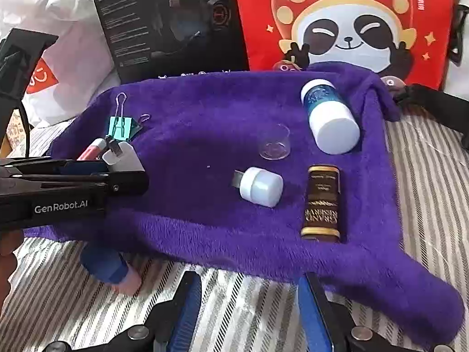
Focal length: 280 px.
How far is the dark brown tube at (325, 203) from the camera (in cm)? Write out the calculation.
Physical span ~ 2.1 cm
Edges: (306, 203), (339, 203)
Span in pixels = 339 - 306 = 33 px
Distance from the camera = focal length * physical span / span in pixels = 280 * 2.1 / 33 = 17.8 cm
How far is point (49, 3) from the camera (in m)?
0.237
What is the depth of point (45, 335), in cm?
14.8
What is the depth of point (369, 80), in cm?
22.6
